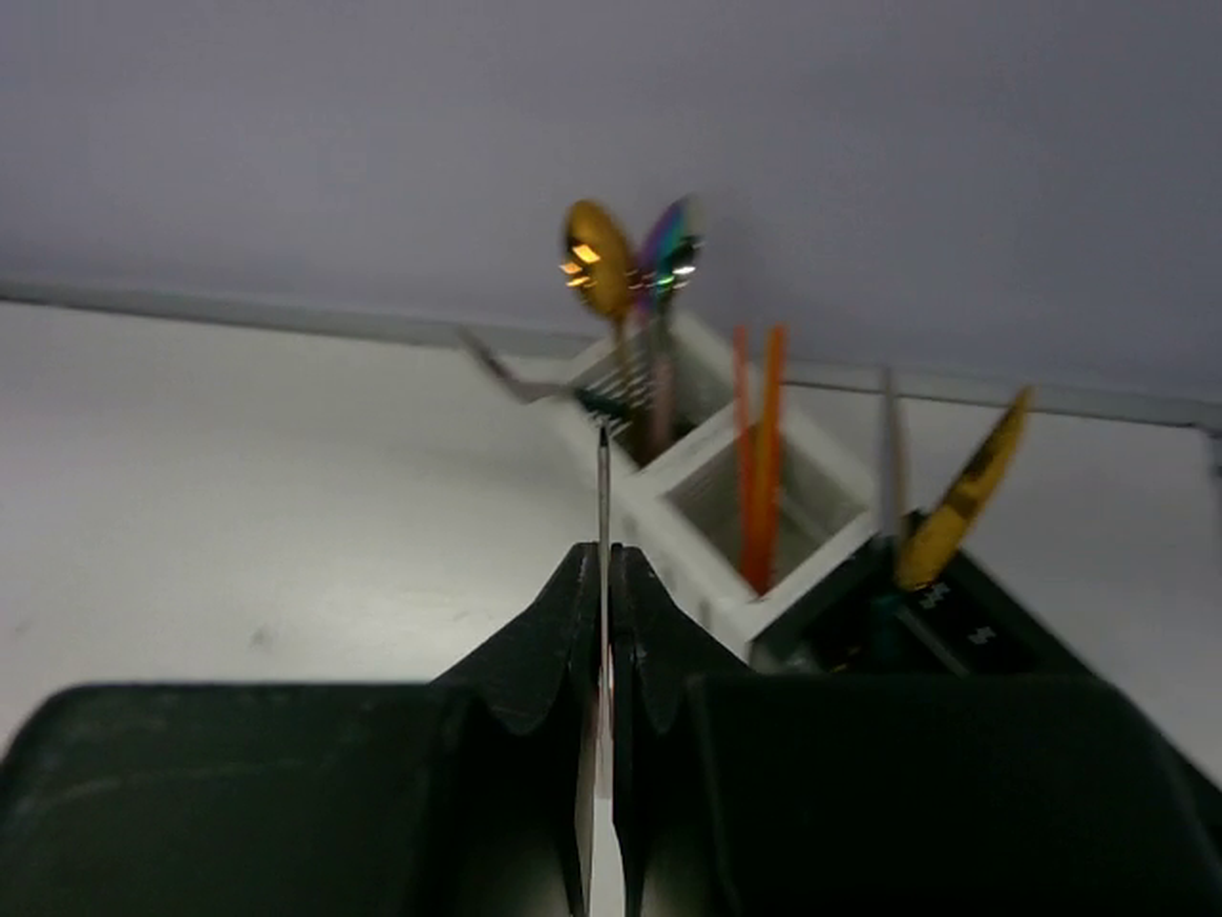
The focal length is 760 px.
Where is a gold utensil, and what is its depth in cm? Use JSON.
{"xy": [965, 493], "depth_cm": 33.5}
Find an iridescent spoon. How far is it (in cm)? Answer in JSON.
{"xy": [667, 245], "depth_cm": 42.3}
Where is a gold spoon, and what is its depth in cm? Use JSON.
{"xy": [594, 258], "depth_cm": 41.7}
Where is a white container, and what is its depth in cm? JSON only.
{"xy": [701, 501], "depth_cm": 43.2}
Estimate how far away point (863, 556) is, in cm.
36.5
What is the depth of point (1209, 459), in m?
0.504
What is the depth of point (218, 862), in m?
0.029
